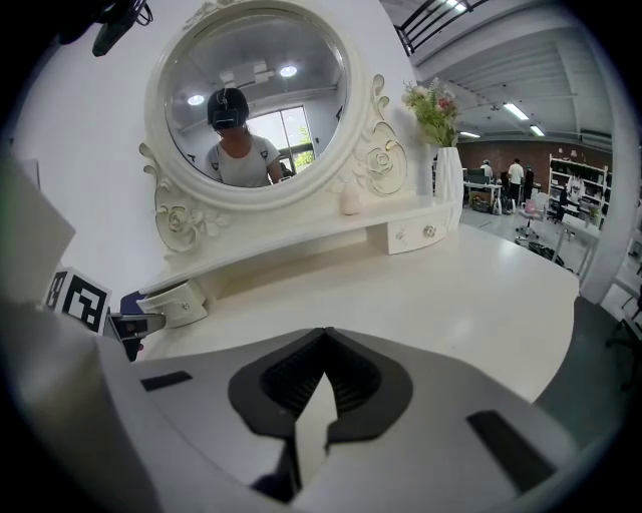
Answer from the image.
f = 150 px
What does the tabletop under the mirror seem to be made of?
It seems to be made of wood painted white.
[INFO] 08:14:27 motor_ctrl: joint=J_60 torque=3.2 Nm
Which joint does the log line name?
The log line names joint J_60.
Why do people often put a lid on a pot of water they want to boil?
A lid traps heat, so the water boils sooner.
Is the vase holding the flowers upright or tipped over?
The vase is standing upright.
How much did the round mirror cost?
The photo can't show what the mirror cost.
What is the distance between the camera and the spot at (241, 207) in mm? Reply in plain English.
The spot at (241, 207) sits 291 millimetres from the camera.
